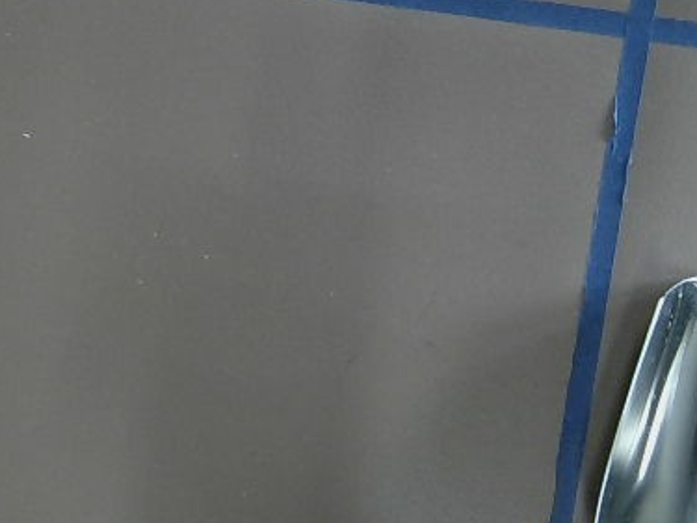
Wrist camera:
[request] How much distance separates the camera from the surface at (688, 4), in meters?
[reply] 0.339 m from the camera.
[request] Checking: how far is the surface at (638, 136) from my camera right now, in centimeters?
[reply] Estimated at 34.0 cm.
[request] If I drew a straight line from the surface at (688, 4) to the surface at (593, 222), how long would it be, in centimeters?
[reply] That's roughly 9.3 cm.
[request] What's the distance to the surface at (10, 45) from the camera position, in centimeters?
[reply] 35.8 cm or so.
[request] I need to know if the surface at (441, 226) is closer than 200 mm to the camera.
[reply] No
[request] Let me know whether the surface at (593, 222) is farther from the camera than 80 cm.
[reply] No
